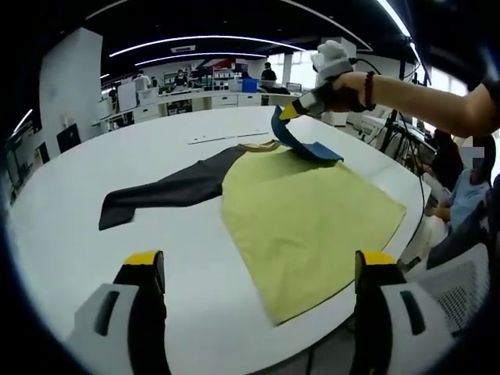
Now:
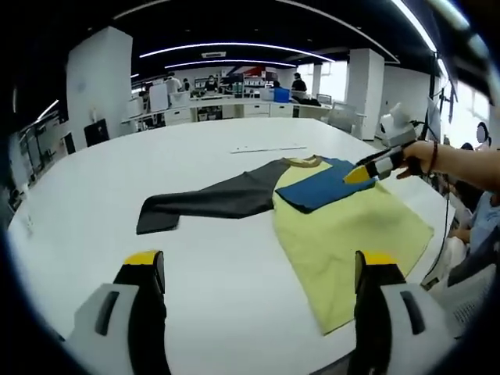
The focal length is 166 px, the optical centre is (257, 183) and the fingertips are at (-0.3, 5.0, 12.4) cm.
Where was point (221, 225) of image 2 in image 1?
[172, 214]
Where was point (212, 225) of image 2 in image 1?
[164, 215]
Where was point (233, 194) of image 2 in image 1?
[186, 183]
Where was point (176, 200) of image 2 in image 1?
[132, 194]
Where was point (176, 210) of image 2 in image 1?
[132, 203]
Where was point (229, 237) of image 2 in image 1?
[178, 225]
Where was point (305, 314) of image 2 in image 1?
[254, 304]
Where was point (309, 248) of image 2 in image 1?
[257, 231]
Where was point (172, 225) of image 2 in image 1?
[128, 218]
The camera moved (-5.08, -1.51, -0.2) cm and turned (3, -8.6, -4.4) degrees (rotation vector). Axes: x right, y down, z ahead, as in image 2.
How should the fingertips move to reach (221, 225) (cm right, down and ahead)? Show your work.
Same point in image 1: (172, 214)
Lens distortion: too large to triangulate
Depth by eye ≈ 27.4 cm
Right of the camera ≈ -6.2 cm
Down from the camera ≈ 7.3 cm
Offset = (right, down, depth) − fingertips = (-6.2, 7.3, 27.4) − (-0.3, 5.0, 12.4) = (-5.9, 2.3, 15.0) cm
Between the fingers? no
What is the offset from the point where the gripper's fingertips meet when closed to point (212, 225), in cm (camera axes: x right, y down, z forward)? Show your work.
Same point in image 1: (164, 215)
Lens distortion: too large to triangulate
Depth by eye ≈ 27.2 cm
Right of the camera ≈ -7.7 cm
Down from the camera ≈ 7.3 cm
Offset = (right, down, depth) − fingertips = (-7.7, 7.3, 27.2) − (-0.3, 5.0, 12.4) = (-7.4, 2.3, 14.8) cm
Between the fingers? no
